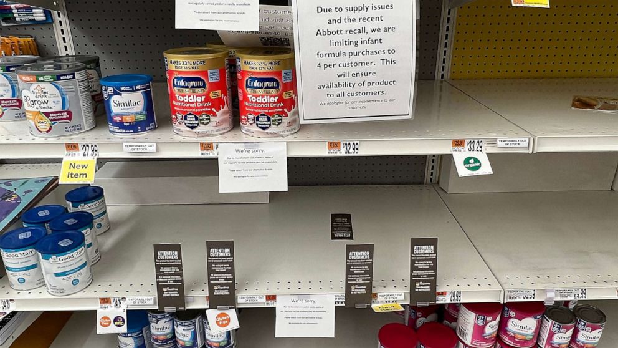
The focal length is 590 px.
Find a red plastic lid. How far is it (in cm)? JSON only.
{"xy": [484, 308], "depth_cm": 139.3}
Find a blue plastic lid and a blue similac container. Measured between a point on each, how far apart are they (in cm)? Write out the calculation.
Blue plastic lid: pixel (126, 80), depth ~ 117.8 cm
Blue similac container: pixel (129, 103), depth ~ 117.4 cm
Offset in the image plane ~ 4.8 cm
Depth offset = 117.8 - 117.4 = 0.4 cm
Distance = sqrt(offset in the image plane**2 + depth offset**2) = sqrt(4.8**2 + 0.4**2) = 4.8 cm
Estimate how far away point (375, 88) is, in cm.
113.7
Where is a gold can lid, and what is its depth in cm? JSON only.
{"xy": [195, 53], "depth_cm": 116.9}
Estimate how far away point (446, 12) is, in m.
1.599
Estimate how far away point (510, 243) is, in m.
1.519
